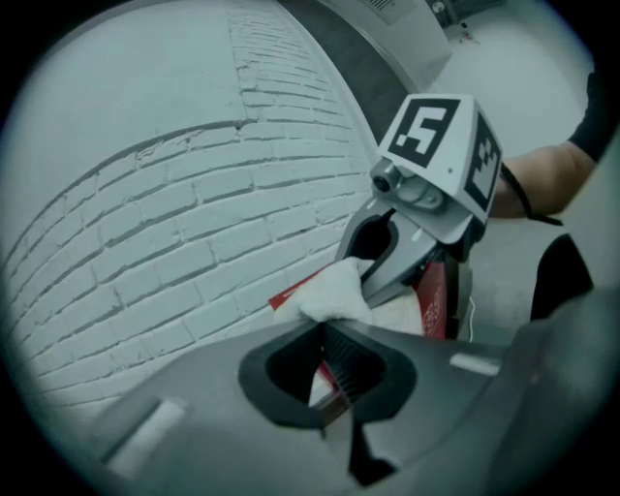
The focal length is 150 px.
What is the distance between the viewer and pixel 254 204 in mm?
299

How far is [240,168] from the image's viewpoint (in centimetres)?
28.2

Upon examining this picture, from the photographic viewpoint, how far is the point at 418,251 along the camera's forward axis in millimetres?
93

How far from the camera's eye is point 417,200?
3.58 inches

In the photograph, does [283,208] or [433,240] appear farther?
[283,208]

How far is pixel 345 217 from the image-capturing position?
429 mm

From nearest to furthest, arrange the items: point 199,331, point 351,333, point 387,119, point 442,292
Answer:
point 351,333, point 199,331, point 442,292, point 387,119

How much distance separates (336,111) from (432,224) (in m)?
0.60

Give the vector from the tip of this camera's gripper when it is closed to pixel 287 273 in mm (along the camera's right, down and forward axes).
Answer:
(-73, 13, 225)

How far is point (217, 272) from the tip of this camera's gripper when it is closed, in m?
0.25

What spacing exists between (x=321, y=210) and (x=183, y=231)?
1.056 ft

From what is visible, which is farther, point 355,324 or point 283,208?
point 283,208

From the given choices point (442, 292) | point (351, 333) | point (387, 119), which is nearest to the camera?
point (351, 333)

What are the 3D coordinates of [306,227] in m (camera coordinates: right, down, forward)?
(-0.021, -0.046, 0.363)

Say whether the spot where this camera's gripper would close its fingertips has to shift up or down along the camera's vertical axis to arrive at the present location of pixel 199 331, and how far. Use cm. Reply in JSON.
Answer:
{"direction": "down", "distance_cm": 12.6}

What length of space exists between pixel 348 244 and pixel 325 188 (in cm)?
28.9

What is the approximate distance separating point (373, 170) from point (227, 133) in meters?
0.36

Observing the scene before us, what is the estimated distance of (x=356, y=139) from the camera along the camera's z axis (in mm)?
472

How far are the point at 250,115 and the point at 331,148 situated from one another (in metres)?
0.26

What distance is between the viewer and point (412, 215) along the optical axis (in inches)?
4.00

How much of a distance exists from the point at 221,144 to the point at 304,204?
246mm

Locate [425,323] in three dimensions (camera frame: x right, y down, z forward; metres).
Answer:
(0.200, 0.140, 0.207)

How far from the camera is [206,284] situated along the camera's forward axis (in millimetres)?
247

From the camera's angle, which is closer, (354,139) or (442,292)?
(442,292)

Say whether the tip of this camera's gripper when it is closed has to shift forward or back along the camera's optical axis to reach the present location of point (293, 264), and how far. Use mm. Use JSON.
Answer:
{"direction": "forward", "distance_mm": 233}

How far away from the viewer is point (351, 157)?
45.2cm

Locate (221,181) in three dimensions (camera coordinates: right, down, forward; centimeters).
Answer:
(-19.7, -13.5, 26.3)
